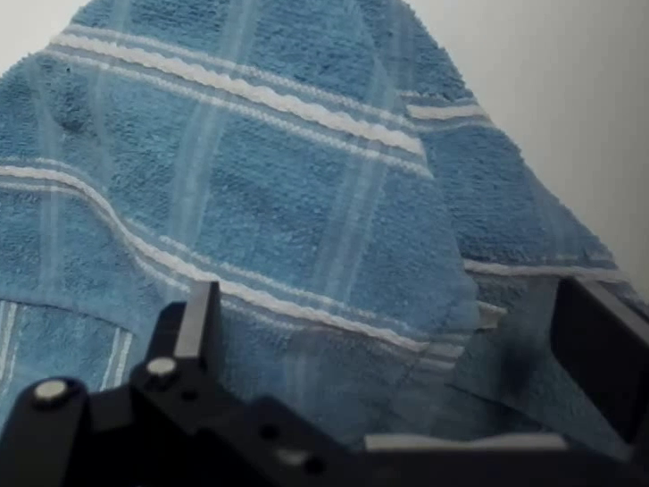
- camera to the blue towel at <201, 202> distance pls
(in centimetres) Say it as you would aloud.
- Eighteen centimetres
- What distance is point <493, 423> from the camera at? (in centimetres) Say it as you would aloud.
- Twenty-three centimetres
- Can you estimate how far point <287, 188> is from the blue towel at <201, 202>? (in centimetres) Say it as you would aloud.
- Three centimetres
